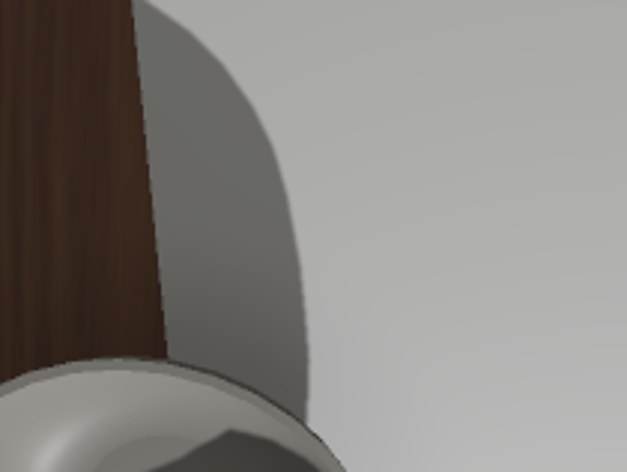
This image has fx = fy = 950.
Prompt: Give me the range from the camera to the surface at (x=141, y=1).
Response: 260 millimetres

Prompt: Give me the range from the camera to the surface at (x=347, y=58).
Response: 259 millimetres

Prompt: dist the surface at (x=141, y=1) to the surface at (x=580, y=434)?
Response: 176 millimetres

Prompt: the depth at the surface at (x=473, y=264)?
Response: 271 millimetres

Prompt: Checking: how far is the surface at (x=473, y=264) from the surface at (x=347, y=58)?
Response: 67 millimetres

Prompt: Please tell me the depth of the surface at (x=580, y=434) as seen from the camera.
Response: 281 millimetres

